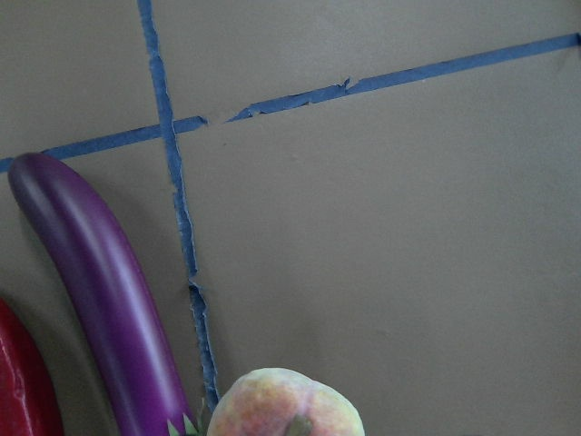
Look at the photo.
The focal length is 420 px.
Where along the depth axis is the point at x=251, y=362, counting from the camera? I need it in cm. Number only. 25.7
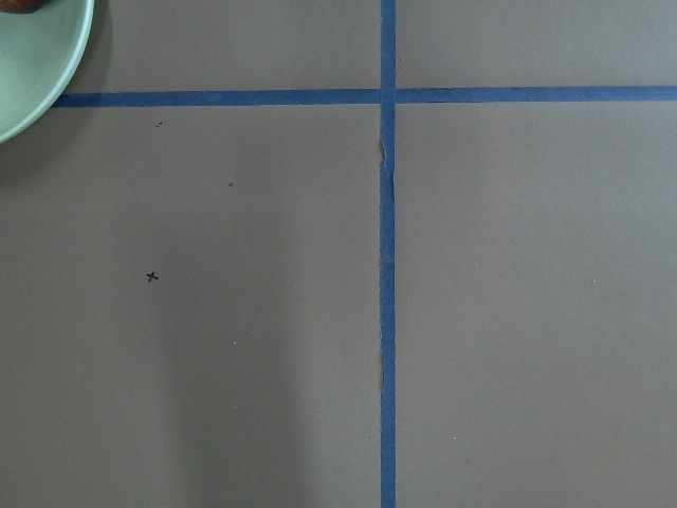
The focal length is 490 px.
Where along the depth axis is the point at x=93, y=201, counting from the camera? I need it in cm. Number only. 34.1
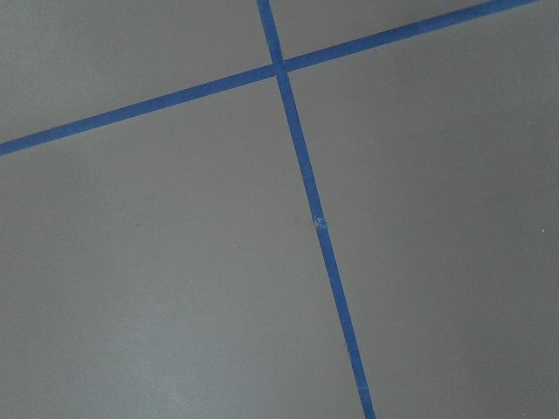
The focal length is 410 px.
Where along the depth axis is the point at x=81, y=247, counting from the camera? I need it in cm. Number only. 37.4
